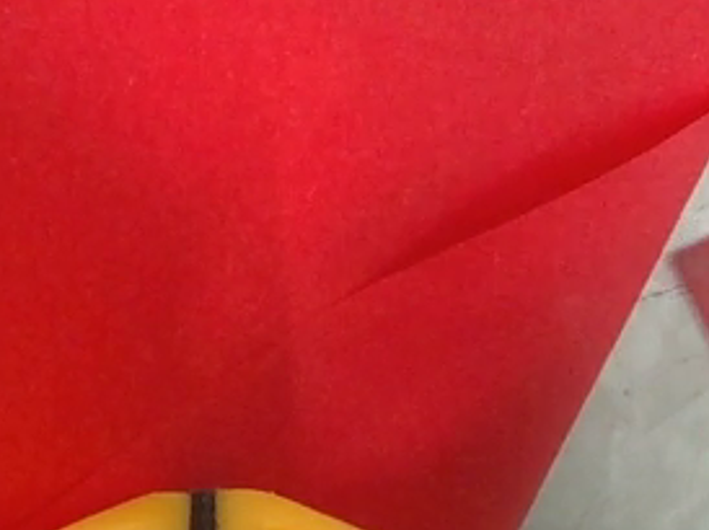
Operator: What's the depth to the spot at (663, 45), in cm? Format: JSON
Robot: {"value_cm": 11.9}
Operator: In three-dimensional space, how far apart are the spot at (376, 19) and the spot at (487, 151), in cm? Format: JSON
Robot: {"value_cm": 2.1}
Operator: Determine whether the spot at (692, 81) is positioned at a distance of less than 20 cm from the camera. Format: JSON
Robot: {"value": true}
